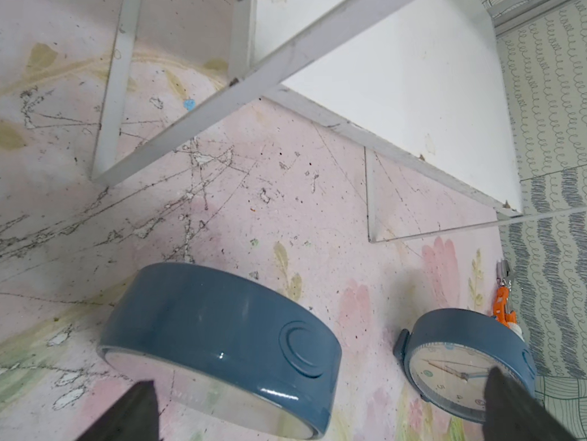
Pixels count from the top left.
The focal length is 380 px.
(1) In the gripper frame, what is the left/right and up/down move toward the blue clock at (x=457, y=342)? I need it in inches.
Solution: right: 5 and down: 8
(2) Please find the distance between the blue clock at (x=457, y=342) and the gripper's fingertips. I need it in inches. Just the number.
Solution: 12
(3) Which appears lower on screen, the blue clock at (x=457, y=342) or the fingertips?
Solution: the fingertips
